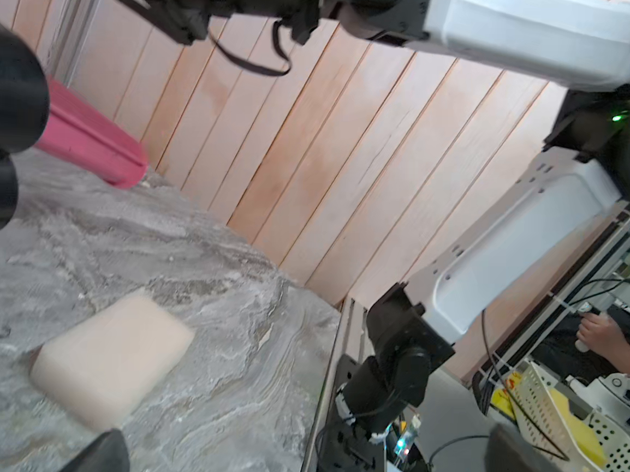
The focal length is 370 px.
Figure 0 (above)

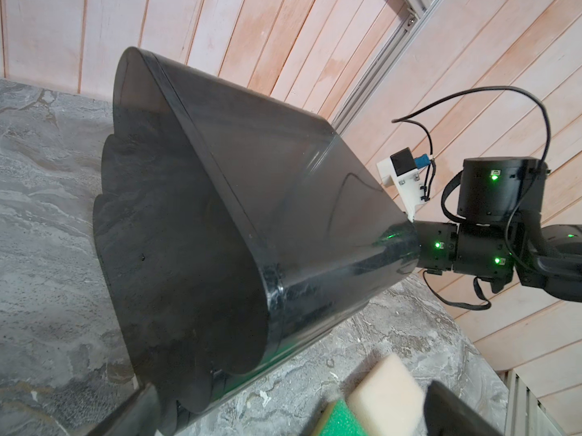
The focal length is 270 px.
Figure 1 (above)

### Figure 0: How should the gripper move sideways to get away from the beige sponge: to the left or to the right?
right

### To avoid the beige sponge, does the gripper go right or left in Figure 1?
left

